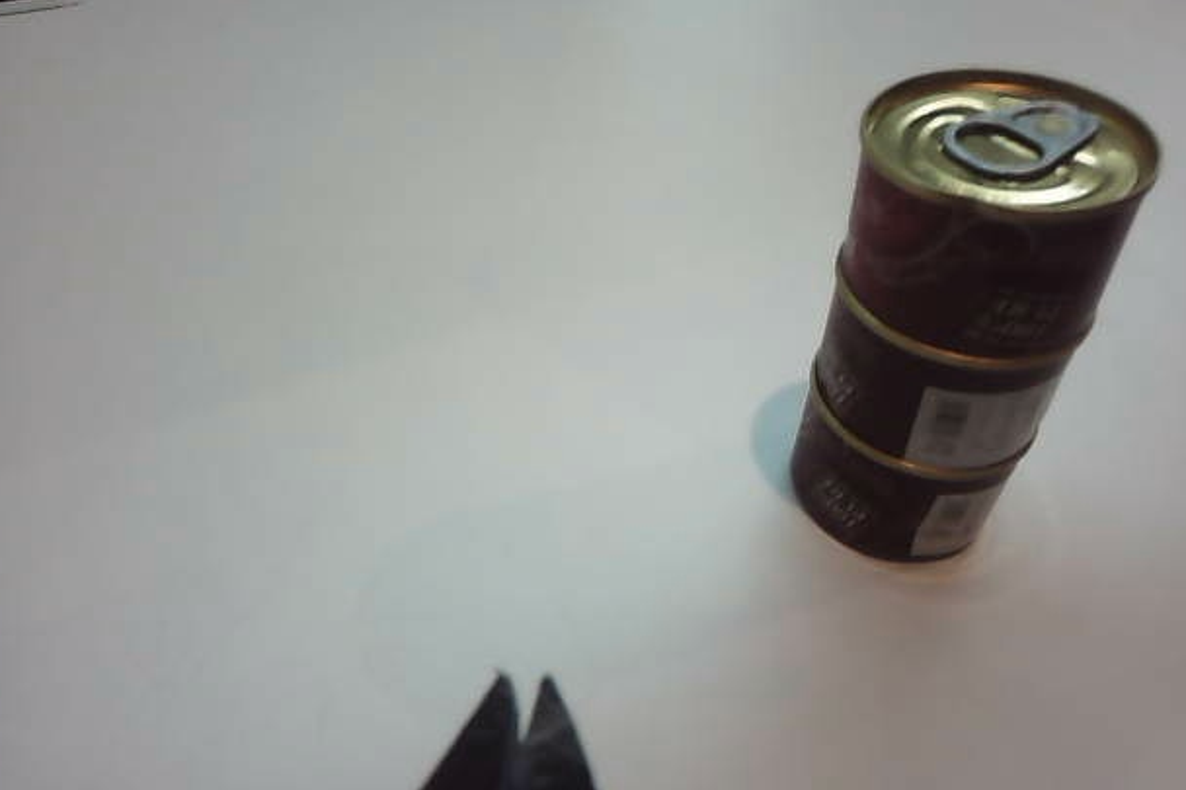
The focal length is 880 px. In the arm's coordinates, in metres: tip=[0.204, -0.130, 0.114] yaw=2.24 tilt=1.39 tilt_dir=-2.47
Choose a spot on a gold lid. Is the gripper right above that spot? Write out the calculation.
Gold lid: pixel (1025, 145)
Where the gripper would land: below the picture
Offset right in the picture ≈ 0.089 m
Offset up in the picture ≈ 0.111 m
Picture right, in the arm's axes = (cos(yaw), sin(yaw)) = (cos(2.24), sin(2.24)) = (-0.620, 0.784)
Picture up, in the arm's axes = (-sin(yaw), cos(yaw)) = (-0.784, -0.620)
Move = offset right × picture right + offset up × picture up = 0.089 × (-0.620, 0.784) + 0.111 × (-0.784, -0.620) = (-0.142, 0.001) m
Target = tip + move = (0.204, -0.130) + (-0.142, 0.001) = (0.062, -0.129) m
Distance to move = √((-0.142)² + 0.001²) = 0.142 m
Lined up (within 0.02 m)? 0.142 ≥ 0.02, so no
